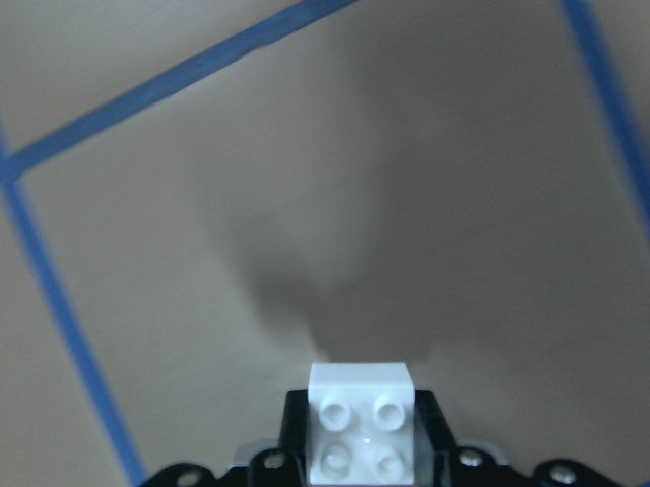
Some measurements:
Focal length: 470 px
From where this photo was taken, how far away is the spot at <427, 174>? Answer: From where the picture was taken, the spot at <427, 174> is about 20 cm away.
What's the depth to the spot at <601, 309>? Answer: From where the picture was taken, the spot at <601, 309> is about 19 cm away.
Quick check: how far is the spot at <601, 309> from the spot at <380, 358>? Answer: The straight-line distance between the spot at <601, 309> and the spot at <380, 358> is 9 cm.
